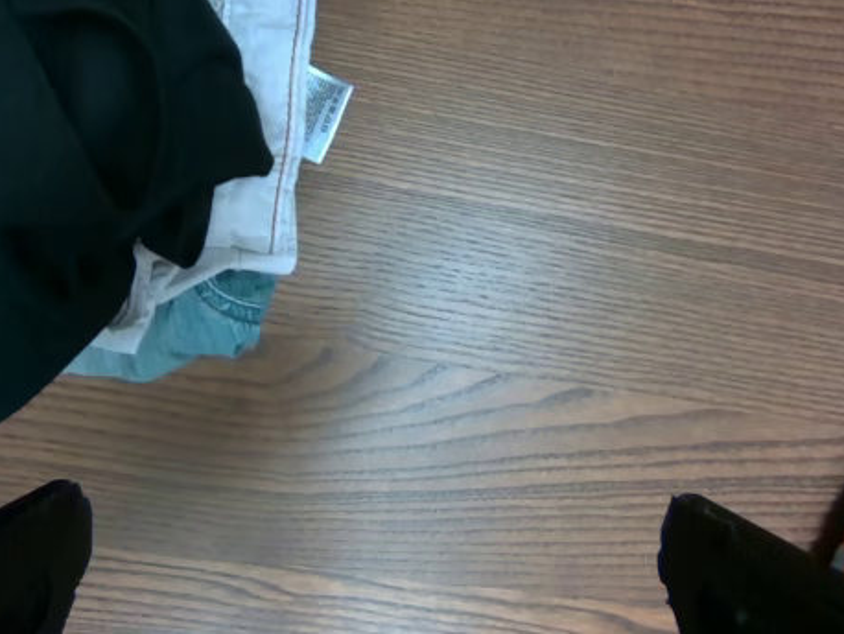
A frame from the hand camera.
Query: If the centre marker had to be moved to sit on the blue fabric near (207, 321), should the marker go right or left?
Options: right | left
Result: left
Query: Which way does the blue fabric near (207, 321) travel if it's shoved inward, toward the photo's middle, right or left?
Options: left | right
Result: right
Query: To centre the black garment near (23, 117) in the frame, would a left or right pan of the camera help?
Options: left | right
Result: left
